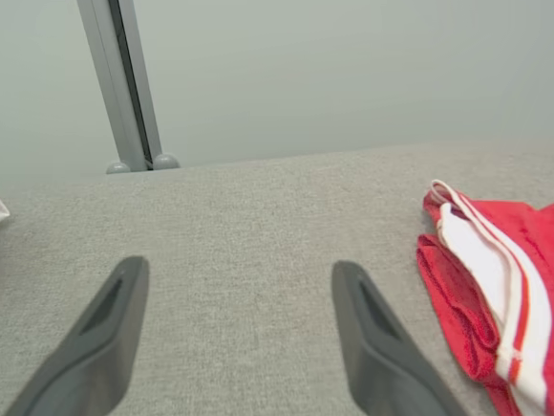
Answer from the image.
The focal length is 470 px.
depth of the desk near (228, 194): 346 mm
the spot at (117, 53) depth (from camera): 620 mm
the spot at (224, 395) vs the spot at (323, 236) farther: The spot at (323, 236)
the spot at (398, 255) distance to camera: 269 mm
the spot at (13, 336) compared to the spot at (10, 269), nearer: The spot at (13, 336)
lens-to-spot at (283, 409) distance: 184 mm
